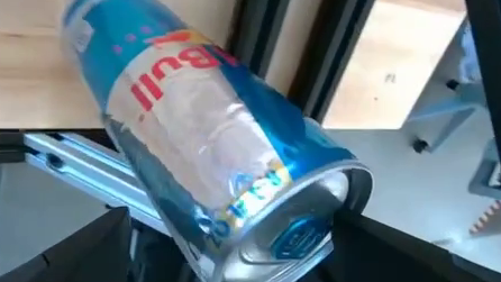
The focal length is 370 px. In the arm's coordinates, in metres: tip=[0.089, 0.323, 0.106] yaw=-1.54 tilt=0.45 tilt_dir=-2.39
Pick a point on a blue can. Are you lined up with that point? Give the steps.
Blue can: pixel (210, 205)
Where the gripper would land: (240, 222)
Offset right in the image ≈ -0.013 m
Offset up in the image ≈ 0.022 m
Image right, in the arm's axes = (cos(yaw), sin(yaw)) = (cos(-1.54), sin(-1.54)) = (0.031, -1.000)
Image up, in the arm's axes = (-sin(yaw), cos(yaw)) = (1.000, 0.031)
Move = offset right · image right + offset up · image up = -0.013 · (0.031, -1.000) + 0.022 · (1.000, 0.031) = (0.022, 0.014) m
Target = tip + move = (0.089, 0.323) + (0.022, 0.014) = (0.111, 0.337) m
Length of the move = √(0.022² + 0.014²) = 0.026 m
Lined up (within 0.02 m)? 0.026 ≥ 0.02, so no
